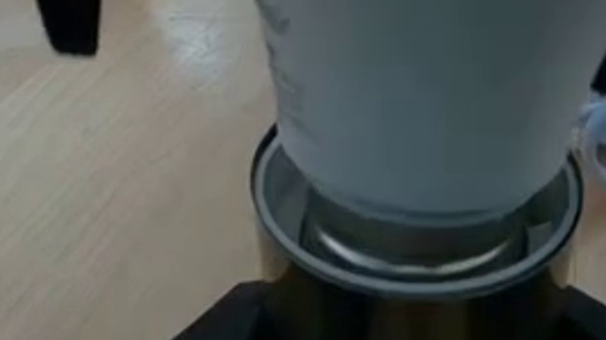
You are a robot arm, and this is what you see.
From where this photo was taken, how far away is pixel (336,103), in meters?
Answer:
About 0.066 m
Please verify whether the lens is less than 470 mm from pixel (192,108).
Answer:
Yes
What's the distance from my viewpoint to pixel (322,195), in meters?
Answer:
About 0.077 m
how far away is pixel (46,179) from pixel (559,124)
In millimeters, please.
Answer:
About 176 mm
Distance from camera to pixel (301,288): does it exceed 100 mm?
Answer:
No
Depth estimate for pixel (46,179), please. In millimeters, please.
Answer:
About 215 mm
